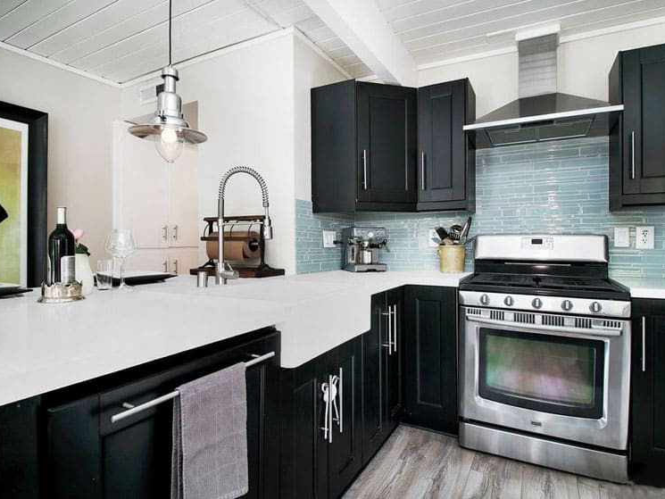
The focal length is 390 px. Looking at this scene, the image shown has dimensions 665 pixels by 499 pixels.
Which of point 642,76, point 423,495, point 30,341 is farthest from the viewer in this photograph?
point 642,76

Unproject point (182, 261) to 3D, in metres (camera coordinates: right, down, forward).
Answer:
(-1.38, 0.11, 3.65)

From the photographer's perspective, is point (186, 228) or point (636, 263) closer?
point (636, 263)

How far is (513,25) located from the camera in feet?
8.04

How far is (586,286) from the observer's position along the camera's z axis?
1978mm

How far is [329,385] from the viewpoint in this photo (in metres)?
1.54

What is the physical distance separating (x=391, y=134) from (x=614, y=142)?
133 cm

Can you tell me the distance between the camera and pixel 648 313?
1.82 m

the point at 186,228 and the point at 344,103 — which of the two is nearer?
the point at 344,103

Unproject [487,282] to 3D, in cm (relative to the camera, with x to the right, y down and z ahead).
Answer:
(88, 19, 220)

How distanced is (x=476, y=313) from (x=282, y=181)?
1398 millimetres

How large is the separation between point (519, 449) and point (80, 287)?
7.17 feet

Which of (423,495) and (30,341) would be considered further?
(423,495)

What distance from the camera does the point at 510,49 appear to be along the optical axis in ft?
8.91

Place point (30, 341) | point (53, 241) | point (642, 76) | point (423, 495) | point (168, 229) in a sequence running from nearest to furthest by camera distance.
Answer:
point (30, 341) → point (53, 241) → point (423, 495) → point (642, 76) → point (168, 229)

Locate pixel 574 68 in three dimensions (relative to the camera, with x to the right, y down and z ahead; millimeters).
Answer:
(1601, -1199, 2565)

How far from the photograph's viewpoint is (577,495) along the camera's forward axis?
69.9 inches

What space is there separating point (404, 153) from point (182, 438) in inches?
87.8

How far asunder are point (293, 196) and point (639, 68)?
2.06 m

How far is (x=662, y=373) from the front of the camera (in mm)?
1801

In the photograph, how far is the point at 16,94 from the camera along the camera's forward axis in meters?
2.68

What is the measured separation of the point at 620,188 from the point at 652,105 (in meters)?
0.46

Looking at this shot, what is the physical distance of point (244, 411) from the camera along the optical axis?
3.39 ft
